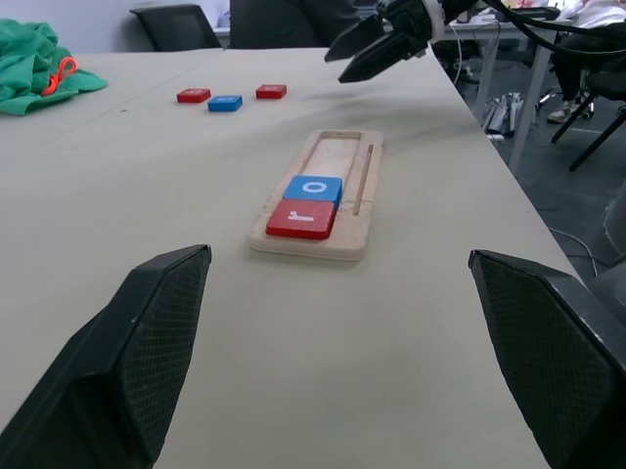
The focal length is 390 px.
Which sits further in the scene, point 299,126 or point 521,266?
point 299,126

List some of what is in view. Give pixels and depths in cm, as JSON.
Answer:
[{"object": "green cloth", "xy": [39, 61], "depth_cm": 42.6}]

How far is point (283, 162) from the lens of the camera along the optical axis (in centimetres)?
29.4

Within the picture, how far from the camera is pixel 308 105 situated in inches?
15.87

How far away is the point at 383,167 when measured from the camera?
283mm

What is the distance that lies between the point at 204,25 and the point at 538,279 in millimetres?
1276

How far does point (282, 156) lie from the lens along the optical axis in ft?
0.992

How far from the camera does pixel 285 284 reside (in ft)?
0.581

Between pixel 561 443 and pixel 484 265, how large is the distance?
41 mm

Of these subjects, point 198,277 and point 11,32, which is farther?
point 11,32

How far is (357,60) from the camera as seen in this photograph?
366mm

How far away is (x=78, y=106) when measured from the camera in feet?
1.552

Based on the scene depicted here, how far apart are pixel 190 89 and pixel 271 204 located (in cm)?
31.3

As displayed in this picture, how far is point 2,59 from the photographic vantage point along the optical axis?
418 millimetres

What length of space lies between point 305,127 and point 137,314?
30.7 cm

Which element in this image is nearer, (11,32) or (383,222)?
(383,222)

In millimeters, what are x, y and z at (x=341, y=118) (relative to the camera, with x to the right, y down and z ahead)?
(27, -111, 361)

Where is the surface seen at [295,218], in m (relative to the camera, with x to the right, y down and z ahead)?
(-0.008, -0.009, 0.188)
